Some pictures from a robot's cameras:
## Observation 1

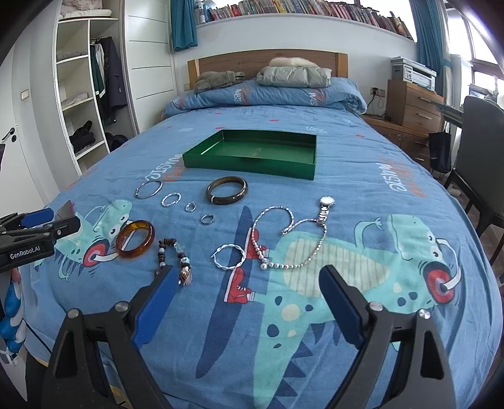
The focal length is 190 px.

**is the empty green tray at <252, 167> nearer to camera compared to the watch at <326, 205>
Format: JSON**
{"estimate": false}

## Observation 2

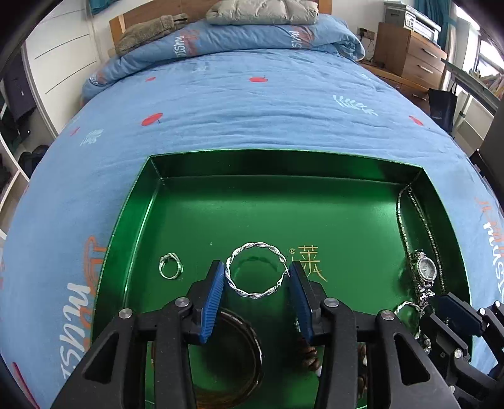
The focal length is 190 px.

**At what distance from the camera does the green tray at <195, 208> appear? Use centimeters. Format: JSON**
{"estimate_cm": 16.9}

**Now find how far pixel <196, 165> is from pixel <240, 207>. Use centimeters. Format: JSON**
{"estimate_cm": 6.0}

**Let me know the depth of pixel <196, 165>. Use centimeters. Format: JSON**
{"estimate_cm": 17.5}

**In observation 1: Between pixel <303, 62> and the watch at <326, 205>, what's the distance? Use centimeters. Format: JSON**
{"estimate_cm": 145.5}

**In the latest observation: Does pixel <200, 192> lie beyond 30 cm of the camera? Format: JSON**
{"estimate": false}

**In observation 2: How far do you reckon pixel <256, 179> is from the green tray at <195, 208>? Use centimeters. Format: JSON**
{"estimate_cm": 6.3}

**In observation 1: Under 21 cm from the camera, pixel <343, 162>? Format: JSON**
{"estimate": false}

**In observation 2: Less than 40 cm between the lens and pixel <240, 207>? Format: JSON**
{"estimate": true}

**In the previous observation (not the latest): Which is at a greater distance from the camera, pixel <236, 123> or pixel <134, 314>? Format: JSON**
{"estimate": "pixel <236, 123>"}

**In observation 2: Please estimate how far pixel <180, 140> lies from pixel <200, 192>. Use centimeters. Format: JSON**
{"estimate_cm": 11.0}

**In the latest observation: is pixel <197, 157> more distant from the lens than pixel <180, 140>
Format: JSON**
{"estimate": false}

